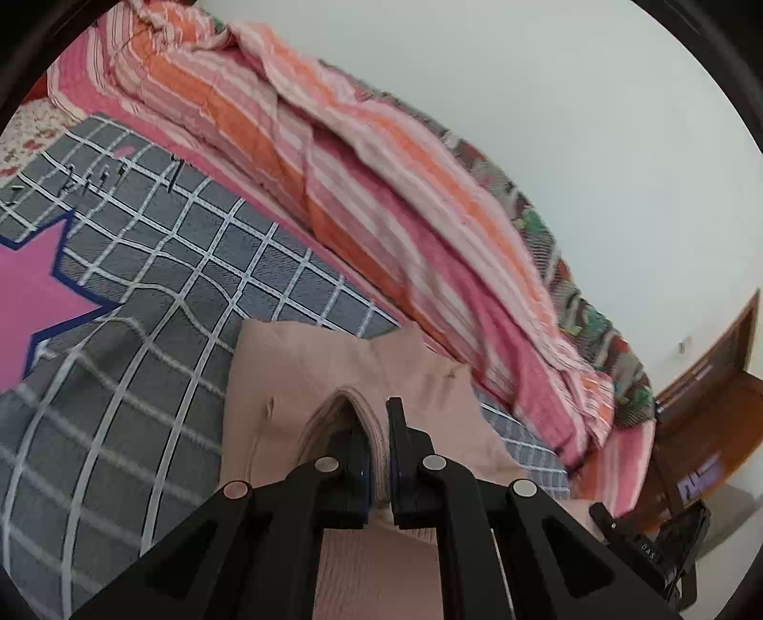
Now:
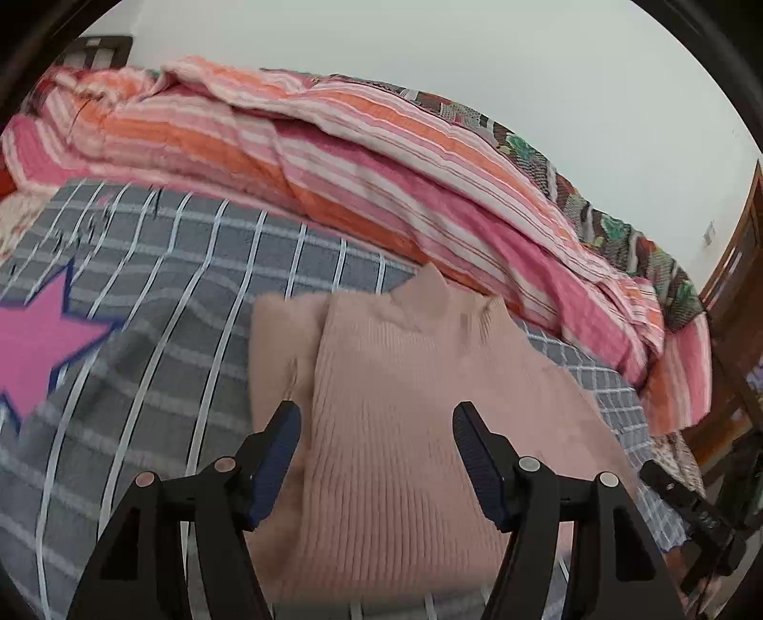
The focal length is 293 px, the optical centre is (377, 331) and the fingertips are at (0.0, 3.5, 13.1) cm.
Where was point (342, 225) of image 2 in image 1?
[343, 253]
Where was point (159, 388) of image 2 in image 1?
[138, 393]
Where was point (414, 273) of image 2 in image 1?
[398, 325]
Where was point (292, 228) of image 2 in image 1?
[298, 250]
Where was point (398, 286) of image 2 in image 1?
[380, 336]
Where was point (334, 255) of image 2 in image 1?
[329, 288]
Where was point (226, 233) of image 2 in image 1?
[234, 233]
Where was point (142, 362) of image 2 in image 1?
[126, 358]
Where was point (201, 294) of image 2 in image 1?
[196, 296]
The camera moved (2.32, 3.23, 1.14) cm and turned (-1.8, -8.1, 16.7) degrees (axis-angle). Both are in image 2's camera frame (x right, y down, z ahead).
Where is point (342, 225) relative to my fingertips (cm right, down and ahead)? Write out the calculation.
Match in image 1: (343, 253)
Lens distortion: too large to triangulate
Depth ≈ 33.1 cm
Right of the camera ≈ -4.1 cm
Down from the camera ≈ -12.6 cm
Offset = (right, down, depth) − fingertips = (-4.1, -12.6, 33.1) − (0.0, 3.5, 13.1) = (-4.1, -16.1, 20.0) cm
Between the fingers? no
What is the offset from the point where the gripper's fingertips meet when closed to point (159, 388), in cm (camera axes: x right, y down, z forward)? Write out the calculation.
Match in image 1: (138, 393)
Lens distortion: large, but it mostly cancels out here
Without the rotation = (138, 393) rotated by (1.8, 8.1, -16.7) degrees = (224, 432)
Shift in x = 224 − 159 = 65 px
Pixels from centre = 224 − 377 = -153 px
Depth = (focal length × move right − pixels from centre × move ahead) / shift = (293 × 2.32 − (-153) × 1.14) / 65 = (679.76 − (-174.42)) / 65 = 854.18 / 65 = 13.1 cm
Right of the camera ≈ -12.4 cm
Down from the camera ≈ 3.3 cm
Offset = (right, down, depth) − fingertips = (-12.4, 3.3, 13.1) − (0.0, 3.5, 13.1) = (-12.4, -0.2, 0.0) cm
Between the fingers? no
